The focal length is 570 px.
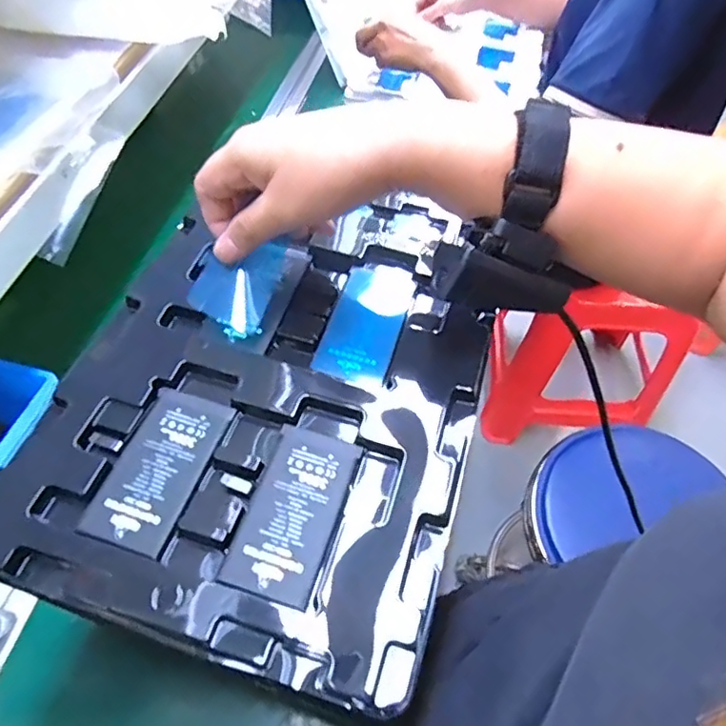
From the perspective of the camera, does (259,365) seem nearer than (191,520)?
No

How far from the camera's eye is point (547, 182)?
10.84 inches

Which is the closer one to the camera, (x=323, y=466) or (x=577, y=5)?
(x=323, y=466)

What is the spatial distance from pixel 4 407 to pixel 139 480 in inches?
12.91

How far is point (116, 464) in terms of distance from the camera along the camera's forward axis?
0.971ft

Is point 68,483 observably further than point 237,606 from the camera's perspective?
Yes

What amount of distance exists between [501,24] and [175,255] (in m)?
0.885

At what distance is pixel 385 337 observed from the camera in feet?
1.135

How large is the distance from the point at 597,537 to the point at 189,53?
79.8 cm

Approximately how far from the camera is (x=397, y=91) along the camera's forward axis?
0.880m

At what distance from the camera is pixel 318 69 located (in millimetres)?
898

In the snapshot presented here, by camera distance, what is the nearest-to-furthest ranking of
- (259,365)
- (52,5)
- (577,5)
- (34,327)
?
(259,365) < (52,5) < (577,5) < (34,327)

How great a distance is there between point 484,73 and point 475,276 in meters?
0.751

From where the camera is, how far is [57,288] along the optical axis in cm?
100.5

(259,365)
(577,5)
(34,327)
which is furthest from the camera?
(34,327)

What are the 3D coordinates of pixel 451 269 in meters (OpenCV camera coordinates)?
(0.045, -0.048, 0.287)

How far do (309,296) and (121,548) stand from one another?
0.180 m

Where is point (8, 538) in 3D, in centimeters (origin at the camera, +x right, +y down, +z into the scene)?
(-16.3, 8.1, 26.2)

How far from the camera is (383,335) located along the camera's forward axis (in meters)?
0.347

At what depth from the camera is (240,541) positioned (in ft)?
0.895

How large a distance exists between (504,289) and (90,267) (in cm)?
95.8

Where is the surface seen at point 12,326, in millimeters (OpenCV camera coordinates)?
(-582, -61, 944)

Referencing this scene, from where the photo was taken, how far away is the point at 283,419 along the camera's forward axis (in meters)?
0.312
